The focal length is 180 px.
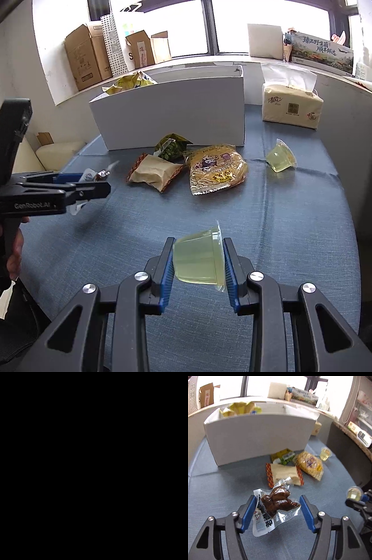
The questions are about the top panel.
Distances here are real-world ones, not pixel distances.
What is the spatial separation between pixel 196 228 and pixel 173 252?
8.9cm

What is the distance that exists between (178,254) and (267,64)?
0.415 metres

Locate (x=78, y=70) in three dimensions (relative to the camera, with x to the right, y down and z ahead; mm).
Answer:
(-615, -665, 698)

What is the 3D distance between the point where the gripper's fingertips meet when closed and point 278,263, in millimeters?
83

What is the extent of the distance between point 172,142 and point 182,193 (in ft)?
0.250

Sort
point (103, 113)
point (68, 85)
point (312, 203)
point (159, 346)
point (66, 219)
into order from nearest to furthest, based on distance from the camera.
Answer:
point (159, 346) < point (312, 203) < point (66, 219) < point (103, 113) < point (68, 85)

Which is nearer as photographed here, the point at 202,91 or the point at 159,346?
the point at 159,346

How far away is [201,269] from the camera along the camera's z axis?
91mm

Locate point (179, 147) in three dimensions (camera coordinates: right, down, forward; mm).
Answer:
(-10, -58, 264)

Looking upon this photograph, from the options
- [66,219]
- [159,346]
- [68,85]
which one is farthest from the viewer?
[68,85]

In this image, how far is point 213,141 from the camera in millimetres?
291

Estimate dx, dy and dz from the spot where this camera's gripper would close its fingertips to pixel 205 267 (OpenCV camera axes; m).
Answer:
(0.001, 0.000, -0.035)

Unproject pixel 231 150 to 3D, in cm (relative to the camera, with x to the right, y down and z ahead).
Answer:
(6.5, -5.2, 24.6)

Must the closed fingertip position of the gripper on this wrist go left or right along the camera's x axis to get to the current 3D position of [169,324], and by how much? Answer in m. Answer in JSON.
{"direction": "left", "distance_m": 0.026}

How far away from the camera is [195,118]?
0.879 ft

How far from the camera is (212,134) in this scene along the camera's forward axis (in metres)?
0.282

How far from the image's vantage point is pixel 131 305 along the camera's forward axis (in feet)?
0.180

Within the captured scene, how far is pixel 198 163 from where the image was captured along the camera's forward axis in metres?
0.237

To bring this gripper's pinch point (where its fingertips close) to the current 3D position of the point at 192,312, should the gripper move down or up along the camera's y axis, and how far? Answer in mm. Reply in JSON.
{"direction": "down", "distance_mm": 62}

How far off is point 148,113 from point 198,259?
259 millimetres

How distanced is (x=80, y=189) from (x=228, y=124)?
0.226 metres

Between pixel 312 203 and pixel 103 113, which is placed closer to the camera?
pixel 312 203

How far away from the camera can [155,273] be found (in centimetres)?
7.7

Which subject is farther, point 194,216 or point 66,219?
point 66,219

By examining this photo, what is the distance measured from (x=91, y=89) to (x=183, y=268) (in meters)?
0.770

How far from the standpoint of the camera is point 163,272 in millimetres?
78

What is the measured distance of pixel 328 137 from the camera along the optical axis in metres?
0.398
